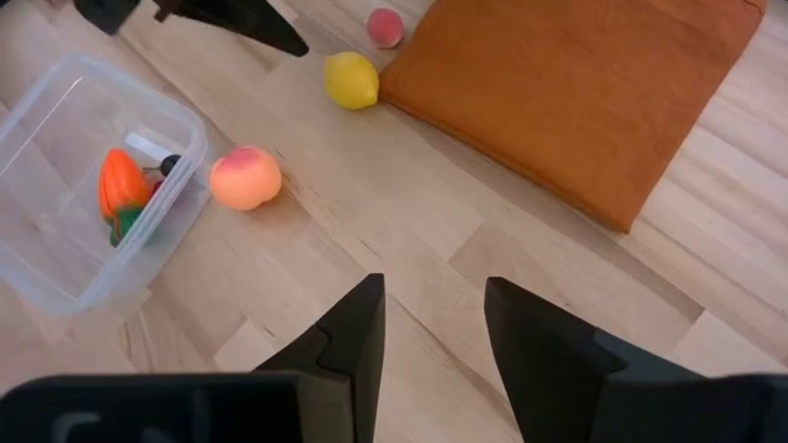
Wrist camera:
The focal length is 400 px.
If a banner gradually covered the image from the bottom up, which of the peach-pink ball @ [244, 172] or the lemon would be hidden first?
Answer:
the peach-pink ball
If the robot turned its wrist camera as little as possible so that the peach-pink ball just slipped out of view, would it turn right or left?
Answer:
right
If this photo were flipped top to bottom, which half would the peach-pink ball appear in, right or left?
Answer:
left
